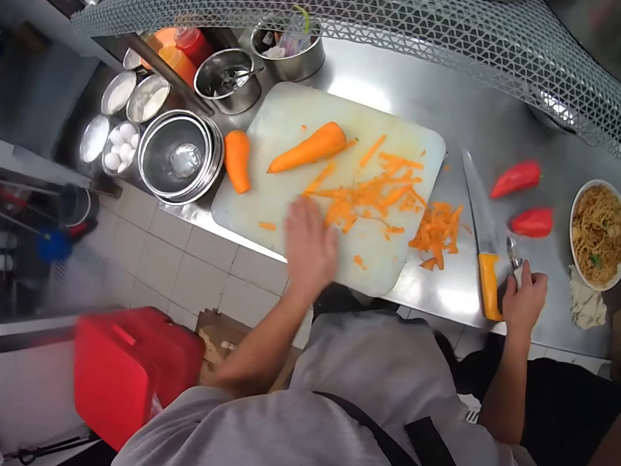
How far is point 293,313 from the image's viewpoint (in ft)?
1.531

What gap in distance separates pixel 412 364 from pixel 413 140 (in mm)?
411

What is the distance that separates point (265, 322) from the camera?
0.449 metres

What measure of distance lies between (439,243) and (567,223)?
0.336m

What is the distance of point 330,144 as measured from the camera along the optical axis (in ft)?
1.664

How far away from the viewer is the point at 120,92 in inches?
28.34

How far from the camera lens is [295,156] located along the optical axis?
1.699 ft

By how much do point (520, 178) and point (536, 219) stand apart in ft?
0.293

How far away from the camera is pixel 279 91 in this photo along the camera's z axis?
0.577 m

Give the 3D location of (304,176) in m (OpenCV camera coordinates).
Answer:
(-0.012, -0.108, 0.550)

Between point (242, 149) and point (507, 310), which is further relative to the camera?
point (242, 149)

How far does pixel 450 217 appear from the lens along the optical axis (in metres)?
0.504

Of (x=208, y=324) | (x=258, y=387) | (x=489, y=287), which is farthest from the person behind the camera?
(x=208, y=324)

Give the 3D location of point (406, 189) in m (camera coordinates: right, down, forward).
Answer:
(0.178, -0.080, 0.514)

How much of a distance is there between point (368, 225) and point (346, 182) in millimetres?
89

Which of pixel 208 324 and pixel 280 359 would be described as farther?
pixel 208 324

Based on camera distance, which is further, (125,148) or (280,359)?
(125,148)

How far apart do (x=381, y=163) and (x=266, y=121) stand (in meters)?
0.251

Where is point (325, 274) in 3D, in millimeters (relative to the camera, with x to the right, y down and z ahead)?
(25, 71, 493)

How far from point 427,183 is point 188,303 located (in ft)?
4.697

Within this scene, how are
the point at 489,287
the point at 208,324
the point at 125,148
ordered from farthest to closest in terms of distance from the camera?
the point at 208,324, the point at 125,148, the point at 489,287

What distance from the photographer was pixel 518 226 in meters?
0.467

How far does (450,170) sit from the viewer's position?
534 mm
